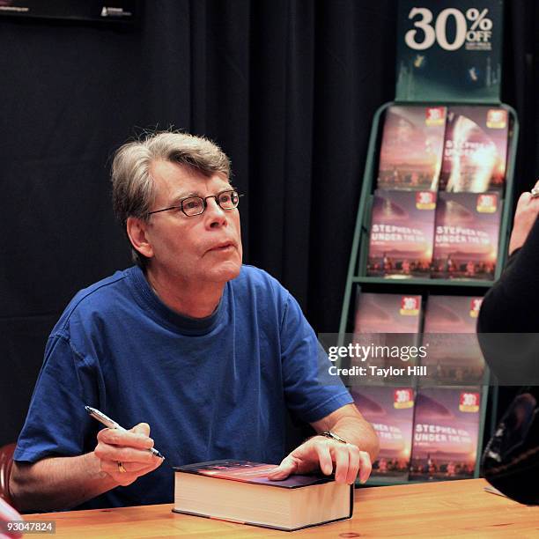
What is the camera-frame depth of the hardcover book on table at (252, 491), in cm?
305.9
